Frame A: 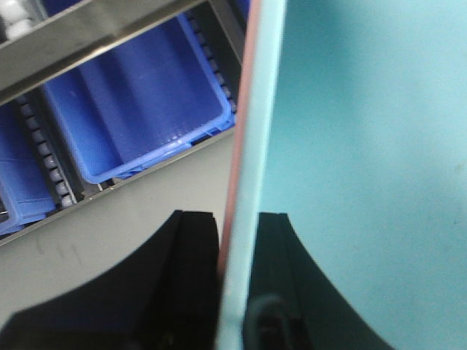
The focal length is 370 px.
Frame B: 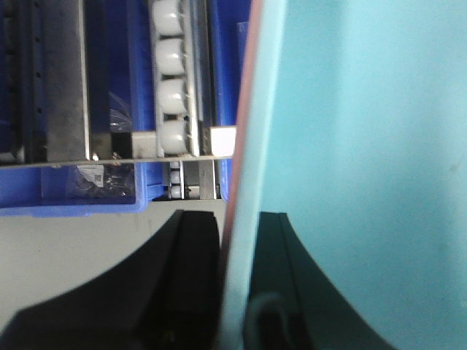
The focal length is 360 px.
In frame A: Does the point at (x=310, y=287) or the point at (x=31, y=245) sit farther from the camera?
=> The point at (x=31, y=245).
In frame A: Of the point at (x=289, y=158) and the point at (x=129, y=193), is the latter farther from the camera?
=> Yes.
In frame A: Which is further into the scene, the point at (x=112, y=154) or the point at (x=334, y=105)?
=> The point at (x=112, y=154).
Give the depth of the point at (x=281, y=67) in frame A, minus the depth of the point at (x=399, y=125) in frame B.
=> 27 mm.
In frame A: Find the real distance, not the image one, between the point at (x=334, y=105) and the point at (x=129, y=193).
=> 862 mm.
